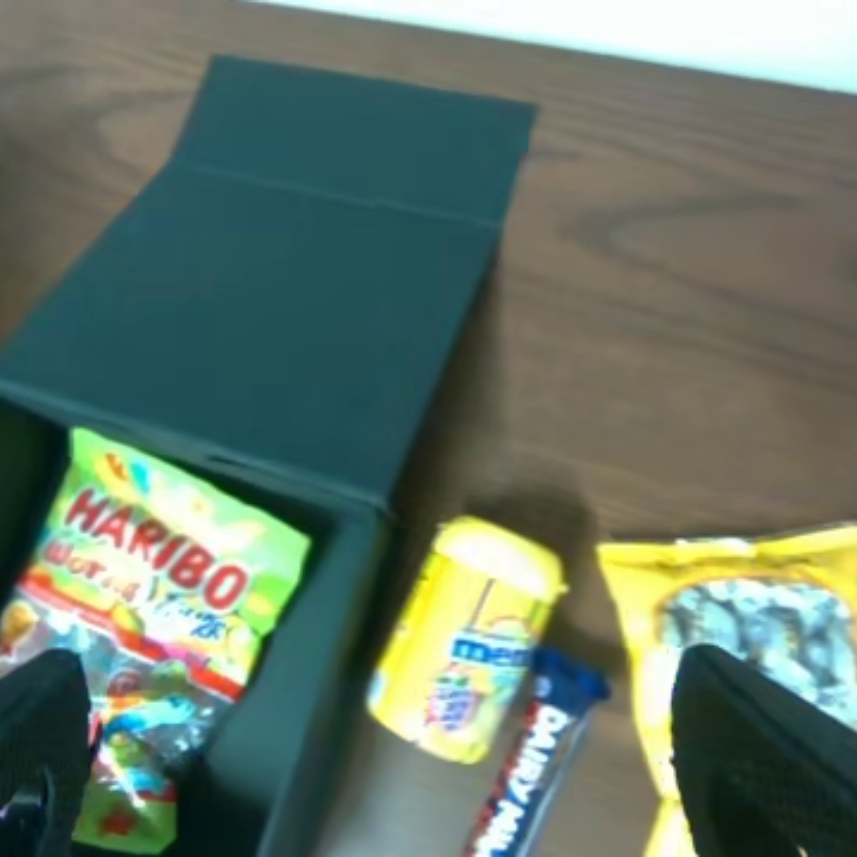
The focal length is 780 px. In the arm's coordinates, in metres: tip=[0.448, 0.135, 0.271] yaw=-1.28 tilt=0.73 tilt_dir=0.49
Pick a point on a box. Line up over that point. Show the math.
Box: at (241, 332)
Spot straight below the gripper: (468, 668)
Gap right in the picture: about -0.100 m
Gap up in the picture: about 0.149 m
Picture right, in the arm's axes = (cos(yaw), sin(yaw)) = (cos(-1.28), sin(-1.28)) = (0.287, -0.958)
Picture up, in the arm's axes = (-sin(yaw), cos(yaw)) = (0.958, 0.287)
Move = gap right * picture right + gap up * picture up = -0.100 * (0.287, -0.958) + 0.149 * (0.958, 0.287) = (0.114, 0.139) m
Target = tip + move = (0.448, 0.135) + (0.114, 0.139) = (0.562, 0.274) m
Distance to move = sqrt(0.114^2 + 0.139^2) = 0.180 m
Lined up already (within 0.02 m)? 0.180 >= 0.02, so no
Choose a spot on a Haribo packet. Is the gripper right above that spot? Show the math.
Haribo packet: at (163, 574)
Spot straight below the gripper: (468, 668)
Gap right in the picture: about -0.146 m
Gap up in the picture: about 0.041 m
Picture right, in the arm's axes = (cos(yaw), sin(yaw)) = (cos(-1.28), sin(-1.28)) = (0.287, -0.958)
Picture up, in the arm's axes = (-sin(yaw), cos(yaw)) = (0.958, 0.287)
Move = gap right * picture right + gap up * picture up = -0.146 * (0.287, -0.958) + 0.041 * (0.958, 0.287) = (-0.003, 0.152) m
Target = tip + move = (0.448, 0.135) + (-0.003, 0.152) = (0.445, 0.287) m
Distance to move = sqrt((-0.003)^2 + 0.152^2) = 0.152 m
Lined up (within 0.02 m)? 0.152 >= 0.02, so no
